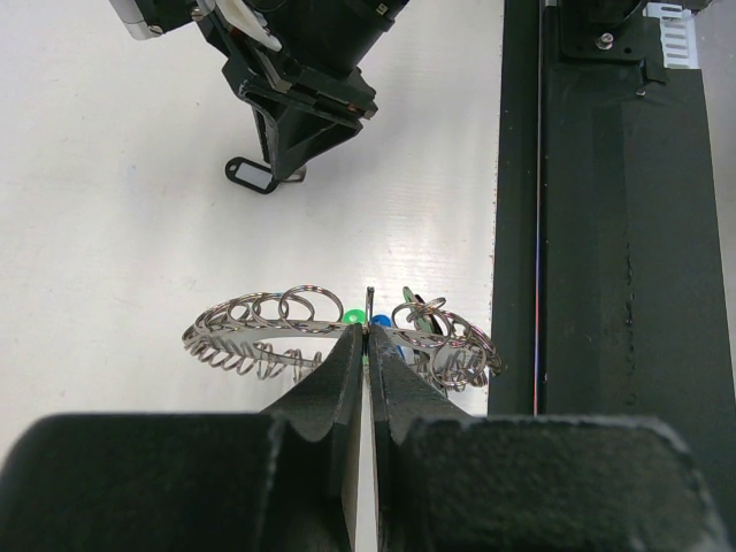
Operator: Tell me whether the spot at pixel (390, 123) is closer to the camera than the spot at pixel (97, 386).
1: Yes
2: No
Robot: 2: No
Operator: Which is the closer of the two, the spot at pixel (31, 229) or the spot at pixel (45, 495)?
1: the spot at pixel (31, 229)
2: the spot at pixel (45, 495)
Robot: 2: the spot at pixel (45, 495)
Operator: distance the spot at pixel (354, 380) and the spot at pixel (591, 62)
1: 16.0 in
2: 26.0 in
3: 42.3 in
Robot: 1: 16.0 in
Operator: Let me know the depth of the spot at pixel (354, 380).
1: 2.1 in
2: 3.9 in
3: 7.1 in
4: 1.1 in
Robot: 2: 3.9 in
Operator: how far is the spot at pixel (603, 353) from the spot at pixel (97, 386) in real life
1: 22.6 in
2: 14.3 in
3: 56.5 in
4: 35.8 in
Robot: 2: 14.3 in
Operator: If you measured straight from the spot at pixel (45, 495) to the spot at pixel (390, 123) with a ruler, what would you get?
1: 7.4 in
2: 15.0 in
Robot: 2: 15.0 in
